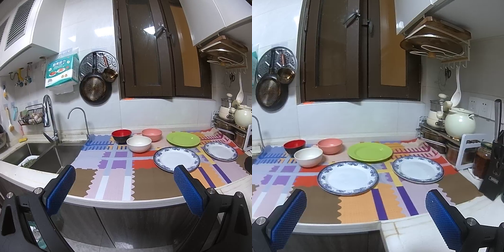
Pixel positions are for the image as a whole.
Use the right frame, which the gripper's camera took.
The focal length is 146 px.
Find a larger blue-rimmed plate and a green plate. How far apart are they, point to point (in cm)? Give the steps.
Larger blue-rimmed plate: pixel (348, 177), depth ≈ 50.3 cm
Green plate: pixel (370, 152), depth ≈ 70.4 cm
Offset across the image ≈ 11.8 cm
Depth offset = 70.4 - 50.3 = 20.1 cm
Total distance = √(offset across the image² + depth offset²) = √(11.8² + 20.1²) = 23.3 cm
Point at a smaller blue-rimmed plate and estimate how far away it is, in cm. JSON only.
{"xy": [417, 169], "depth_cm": 55.6}
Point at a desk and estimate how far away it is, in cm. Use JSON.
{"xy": [413, 234], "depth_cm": 27.7}
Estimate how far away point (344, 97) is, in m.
0.71
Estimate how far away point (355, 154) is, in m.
0.67
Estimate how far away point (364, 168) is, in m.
0.55
